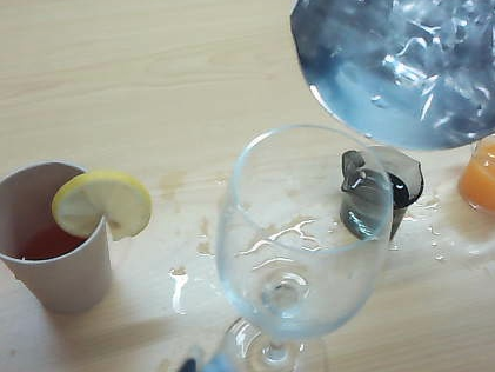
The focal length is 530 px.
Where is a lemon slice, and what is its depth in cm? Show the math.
Location: (98, 194)
Edge pixels: (52, 205), (151, 205)
Size in pixels = 151 − 52 = 99 px
Real size ≈ 5.8 cm
Distance from the camera = focal length × real size ÷ size in pixels = 530 × 5.8 ÷ 99 = 31.1 cm
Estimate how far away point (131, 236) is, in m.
0.34
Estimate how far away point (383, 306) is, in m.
0.40
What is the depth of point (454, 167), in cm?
48.5
